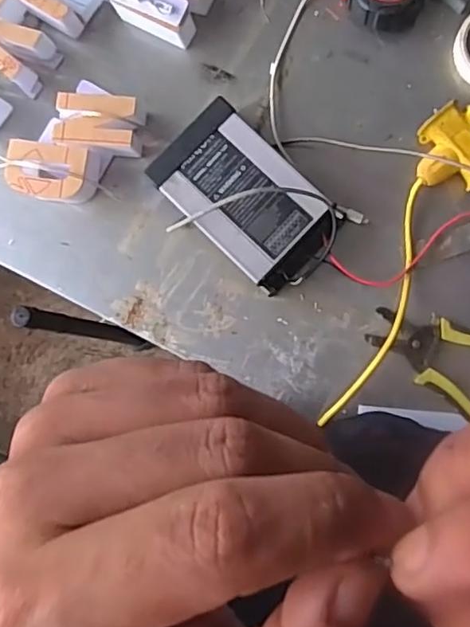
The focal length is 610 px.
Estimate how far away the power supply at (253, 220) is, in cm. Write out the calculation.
Edges: (179, 134), (314, 266)
Physical size ≈ 18.9 cm
Apparent size = sqrt((314 - 179)^2 + (266 - 134)^2) = 189 px
Depth = focal length * physical size / apparent size = 610 * 18.9 / 189 = 61.0 cm
